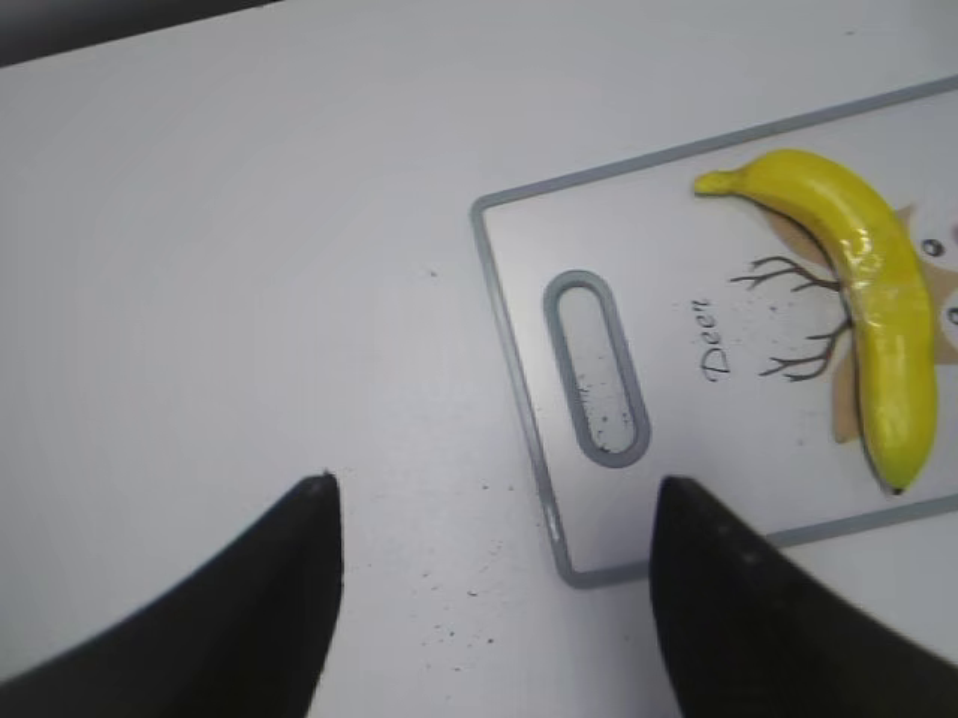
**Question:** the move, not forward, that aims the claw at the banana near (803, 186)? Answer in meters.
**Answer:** Lining up the fingers on the banana means moving them 0.162 meters to the right and 0.007 meters up.

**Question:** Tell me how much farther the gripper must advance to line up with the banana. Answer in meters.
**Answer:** Along where the gripper points, the separation between its tips and the banana is 0.281 meters.

